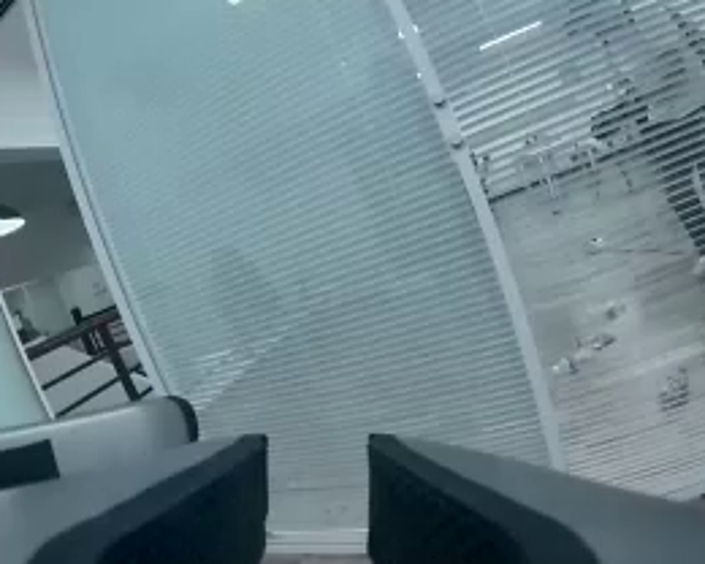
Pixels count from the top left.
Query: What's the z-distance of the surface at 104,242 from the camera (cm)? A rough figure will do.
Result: About 126 centimetres from the camera.
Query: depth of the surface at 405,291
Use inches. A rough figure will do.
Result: I'd say 41 inches.
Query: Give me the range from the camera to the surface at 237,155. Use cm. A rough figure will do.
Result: It's 106 centimetres away.
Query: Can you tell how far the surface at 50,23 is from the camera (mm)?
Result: Somewhere near 1098 millimetres.
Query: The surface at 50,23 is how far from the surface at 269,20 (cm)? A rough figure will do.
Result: It comes to 95 centimetres.
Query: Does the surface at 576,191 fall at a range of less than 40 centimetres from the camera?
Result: nope
